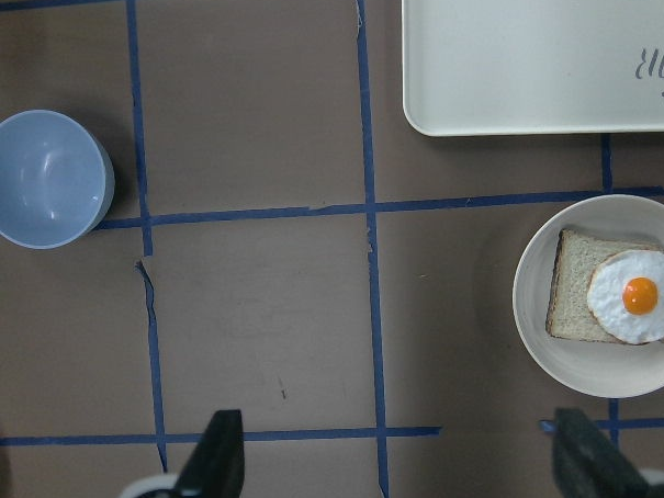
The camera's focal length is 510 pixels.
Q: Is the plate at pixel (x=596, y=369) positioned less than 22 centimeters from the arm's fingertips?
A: no
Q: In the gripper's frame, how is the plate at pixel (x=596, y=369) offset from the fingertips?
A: right by 23.3 centimeters; down by 11.1 centimeters; forward by 34.4 centimeters
